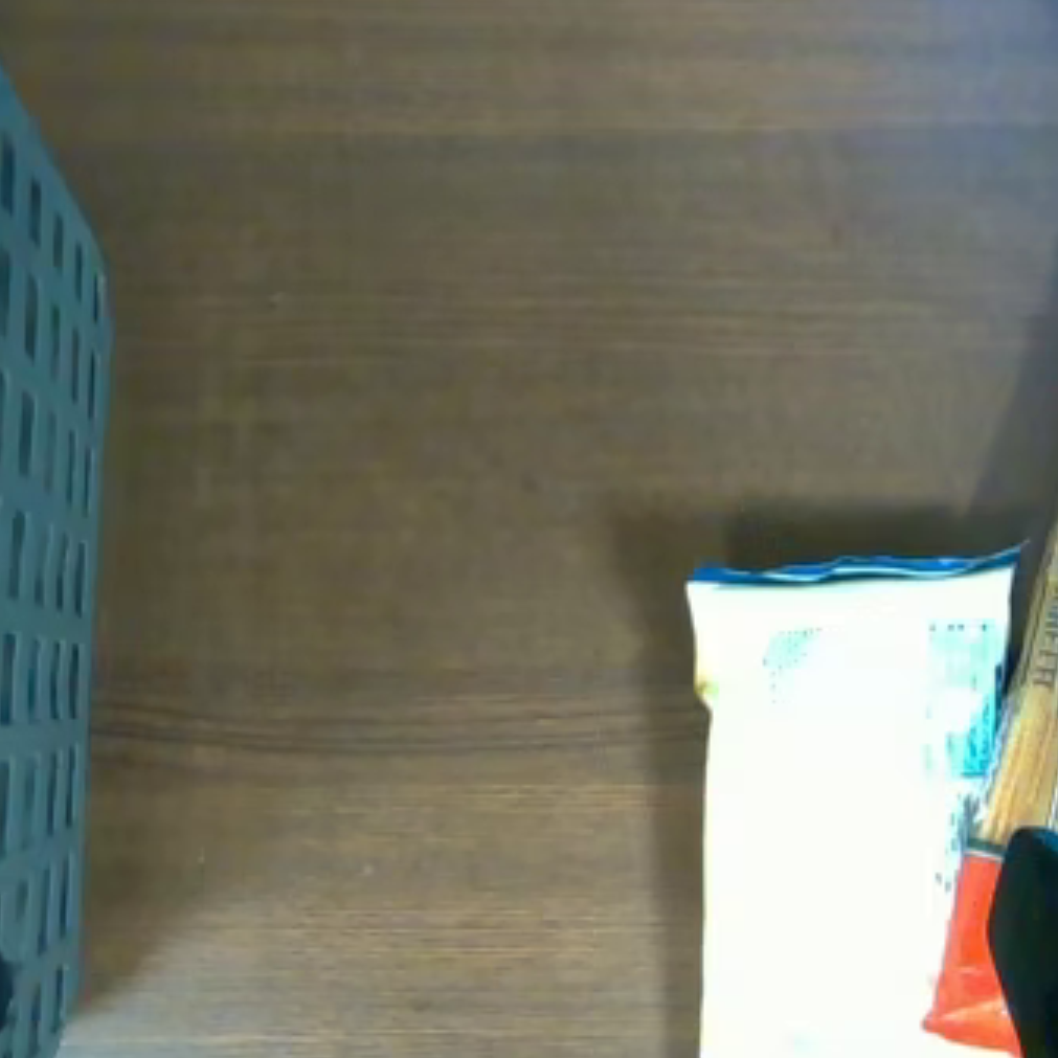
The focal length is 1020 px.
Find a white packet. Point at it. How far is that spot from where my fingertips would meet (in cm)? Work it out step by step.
Where the fingertips would meet: pixel (490, 895), depth: about 9.5 cm
White packet: pixel (846, 645), depth: about 38.2 cm
Ahead = object depth - fingertip depth = 38.2 - 9.5 = 28.7 cm
Right of the fingertips: about 13.0 cm
Down from the fingertips: about 0.8 cm
Total distance = sqrt(ahead^2 + right^2 + down^2) = sqrt(28.7^2 + 13.0^2 + 0.8^2) = 31.5 cm
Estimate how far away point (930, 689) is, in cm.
38.2
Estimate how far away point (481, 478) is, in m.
0.43
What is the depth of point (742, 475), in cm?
42.9
